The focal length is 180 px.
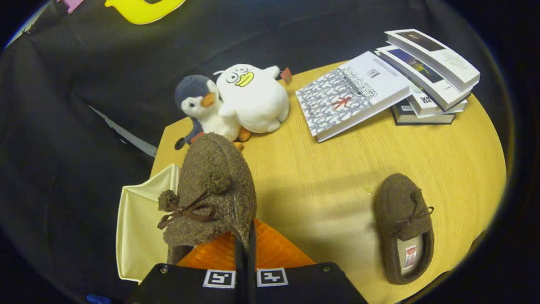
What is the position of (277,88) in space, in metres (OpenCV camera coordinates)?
(0.021, -0.166, 0.398)

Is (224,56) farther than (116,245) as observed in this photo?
Yes

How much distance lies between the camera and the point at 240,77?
37.5 centimetres

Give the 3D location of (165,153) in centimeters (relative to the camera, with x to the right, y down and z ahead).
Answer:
(-39.2, 1.0, 60.9)

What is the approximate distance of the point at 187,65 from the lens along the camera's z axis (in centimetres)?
56.8

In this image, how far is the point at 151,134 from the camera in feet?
2.782

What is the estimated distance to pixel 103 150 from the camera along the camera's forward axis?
618mm

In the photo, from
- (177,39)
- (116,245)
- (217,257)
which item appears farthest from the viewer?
(177,39)

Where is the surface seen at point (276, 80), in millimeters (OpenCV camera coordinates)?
(19, -197, 414)

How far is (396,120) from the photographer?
13.04 inches

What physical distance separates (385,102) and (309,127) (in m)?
0.176

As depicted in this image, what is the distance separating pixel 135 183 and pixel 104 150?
0.866ft

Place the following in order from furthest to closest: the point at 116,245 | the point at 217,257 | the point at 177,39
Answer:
the point at 177,39 > the point at 116,245 > the point at 217,257

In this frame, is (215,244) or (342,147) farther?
(342,147)

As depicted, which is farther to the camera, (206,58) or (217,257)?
(206,58)

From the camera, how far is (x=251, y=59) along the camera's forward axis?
596mm

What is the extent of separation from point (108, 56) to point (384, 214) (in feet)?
3.305

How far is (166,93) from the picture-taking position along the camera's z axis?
650mm

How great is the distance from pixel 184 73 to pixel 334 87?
0.555 metres

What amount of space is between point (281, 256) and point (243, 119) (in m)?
0.363

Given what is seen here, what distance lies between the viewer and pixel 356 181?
32.1 centimetres

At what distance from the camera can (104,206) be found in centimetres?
55.9

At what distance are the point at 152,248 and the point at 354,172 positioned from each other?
1.556 feet
